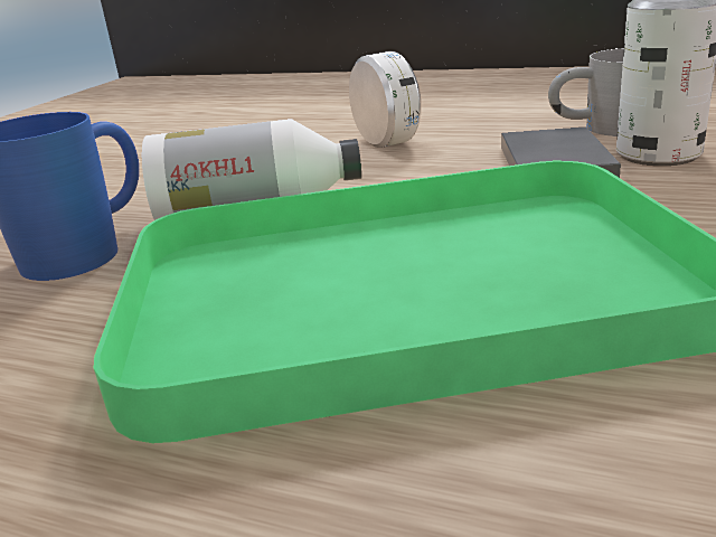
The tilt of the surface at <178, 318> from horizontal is 0°.
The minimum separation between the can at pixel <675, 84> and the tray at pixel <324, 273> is 8.9 centimetres.
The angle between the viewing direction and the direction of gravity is 64°.
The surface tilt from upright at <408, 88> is 21°.
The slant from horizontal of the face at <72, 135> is 90°.
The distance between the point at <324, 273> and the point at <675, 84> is 30.5 centimetres.
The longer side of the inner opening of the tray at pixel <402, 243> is 30.5 centimetres.
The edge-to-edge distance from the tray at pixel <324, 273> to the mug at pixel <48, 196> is 3.5 centimetres.
